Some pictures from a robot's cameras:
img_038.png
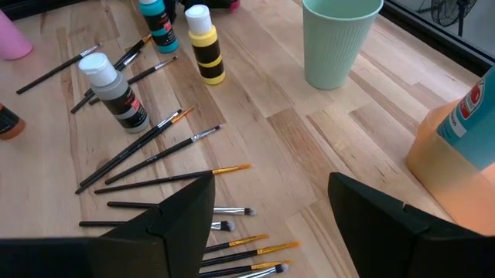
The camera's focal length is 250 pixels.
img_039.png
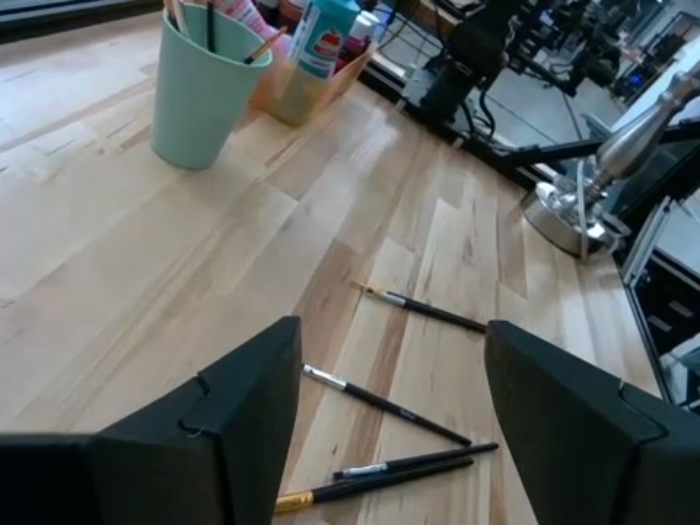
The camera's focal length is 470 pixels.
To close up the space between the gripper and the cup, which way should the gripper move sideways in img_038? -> Right.
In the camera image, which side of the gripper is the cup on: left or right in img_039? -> Left.
